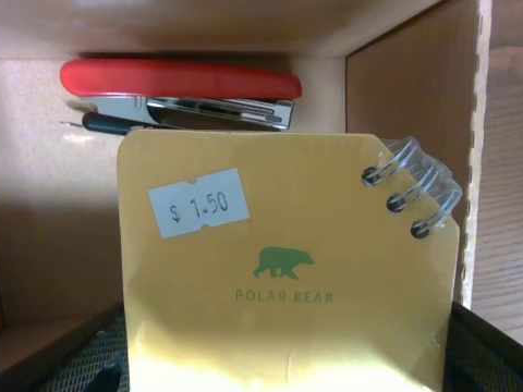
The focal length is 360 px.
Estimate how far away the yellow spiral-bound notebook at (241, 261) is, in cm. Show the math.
Actual size: about 7.6 cm
Edge pixels: (123, 260), (454, 264)
Apparent size = sqrt((454 - 123)^2 + (264 - 260)^2) = 331 px
Depth = focal length * actual size / apparent size = 360 * 7.6 / 331 = 8.3 cm
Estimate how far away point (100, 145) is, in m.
0.171
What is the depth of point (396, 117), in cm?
13.8
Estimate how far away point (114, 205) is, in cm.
17.8
